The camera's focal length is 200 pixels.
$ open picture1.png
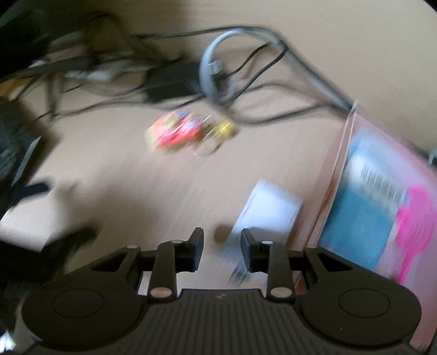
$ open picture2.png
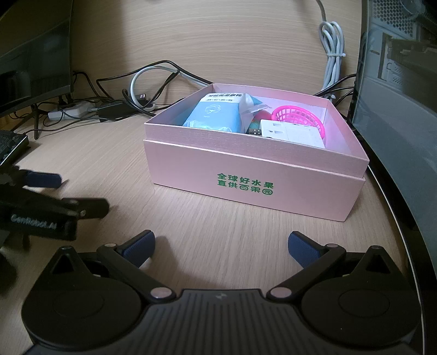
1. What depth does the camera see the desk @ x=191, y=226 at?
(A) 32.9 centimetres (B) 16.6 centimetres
B
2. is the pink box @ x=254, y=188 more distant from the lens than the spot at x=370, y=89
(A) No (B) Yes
A
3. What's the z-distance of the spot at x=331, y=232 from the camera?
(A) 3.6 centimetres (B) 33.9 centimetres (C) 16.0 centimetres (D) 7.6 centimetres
C
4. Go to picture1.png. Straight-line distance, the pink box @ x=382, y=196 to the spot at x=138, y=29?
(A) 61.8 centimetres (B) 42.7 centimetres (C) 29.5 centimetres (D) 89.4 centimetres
B
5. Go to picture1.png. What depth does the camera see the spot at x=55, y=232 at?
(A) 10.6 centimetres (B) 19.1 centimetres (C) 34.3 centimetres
B
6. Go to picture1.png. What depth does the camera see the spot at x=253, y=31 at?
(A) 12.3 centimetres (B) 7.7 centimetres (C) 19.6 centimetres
C
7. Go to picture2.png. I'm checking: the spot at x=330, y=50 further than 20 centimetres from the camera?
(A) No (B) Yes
B
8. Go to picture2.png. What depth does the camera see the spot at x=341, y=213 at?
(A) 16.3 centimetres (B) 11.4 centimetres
A
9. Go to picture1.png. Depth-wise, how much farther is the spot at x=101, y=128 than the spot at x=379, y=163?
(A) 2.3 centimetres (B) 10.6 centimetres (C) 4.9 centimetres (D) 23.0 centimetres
B
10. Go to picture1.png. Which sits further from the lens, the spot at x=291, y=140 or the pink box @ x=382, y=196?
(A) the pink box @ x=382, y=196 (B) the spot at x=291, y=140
B
